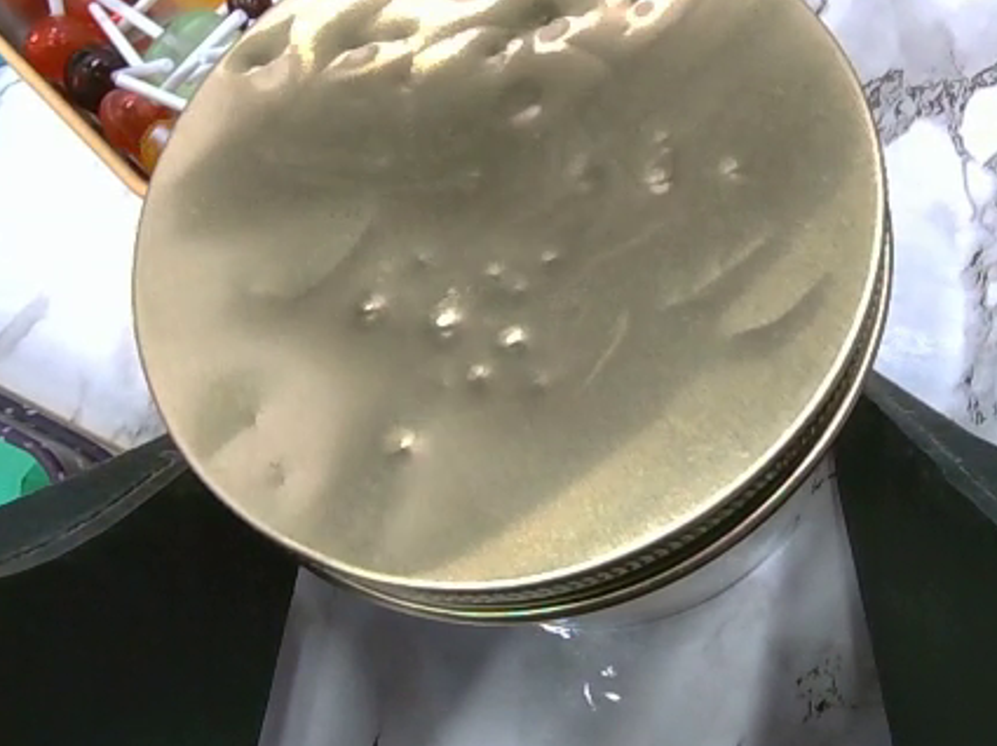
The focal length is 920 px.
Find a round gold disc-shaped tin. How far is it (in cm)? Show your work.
Position in the image: (510, 296)
Endpoints: (134, 291), (885, 238)
Size in the image = √((885 − 134)² + (291 − 238)²) = 753 px
True size ≈ 7.8 cm
Depth = focal length × true size / size in the image = 920 × 7.8 / 753 = 9.5 cm
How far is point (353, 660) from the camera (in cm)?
14.6
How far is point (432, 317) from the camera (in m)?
0.093
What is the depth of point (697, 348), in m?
0.088
